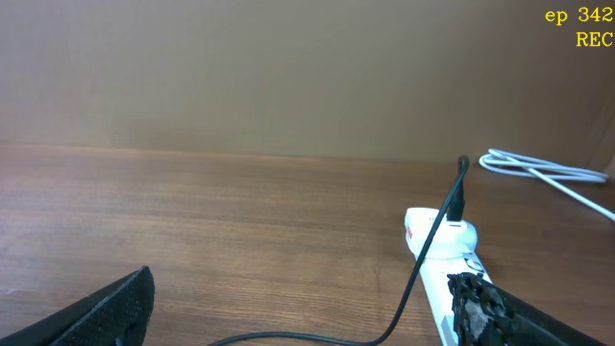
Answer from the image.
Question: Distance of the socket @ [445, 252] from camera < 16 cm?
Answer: no

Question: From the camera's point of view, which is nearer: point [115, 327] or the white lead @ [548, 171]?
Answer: It's point [115, 327].

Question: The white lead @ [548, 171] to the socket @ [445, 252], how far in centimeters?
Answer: Close to 39.4 cm.

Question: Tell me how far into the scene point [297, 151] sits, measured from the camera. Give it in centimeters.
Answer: That's 63.7 cm.

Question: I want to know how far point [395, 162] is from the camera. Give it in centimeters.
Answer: Approximately 61.9 cm.

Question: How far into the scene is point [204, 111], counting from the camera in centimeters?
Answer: That's 61.4 cm.

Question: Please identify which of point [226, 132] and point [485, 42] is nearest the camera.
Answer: It looks like point [485, 42] is nearer.

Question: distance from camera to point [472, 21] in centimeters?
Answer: Estimated at 51.0 cm.

